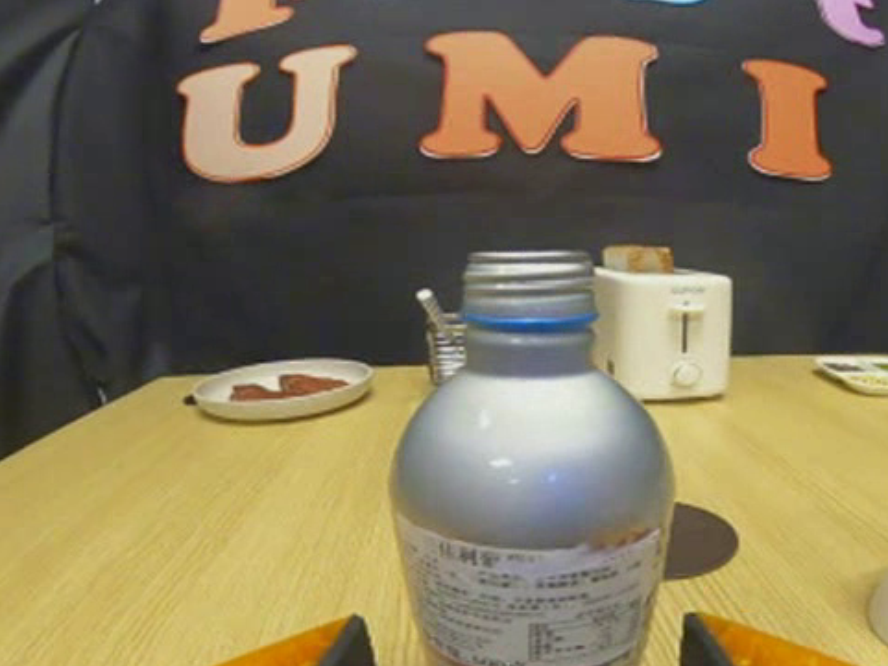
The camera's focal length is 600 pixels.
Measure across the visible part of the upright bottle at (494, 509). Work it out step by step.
Real size ~ 6.3 cm
Opposite edges: (396, 509), (672, 509)
Size in pixels = 672 - 396 = 276 px
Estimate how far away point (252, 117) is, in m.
0.69
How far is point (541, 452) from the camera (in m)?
0.12
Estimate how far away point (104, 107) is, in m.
0.64
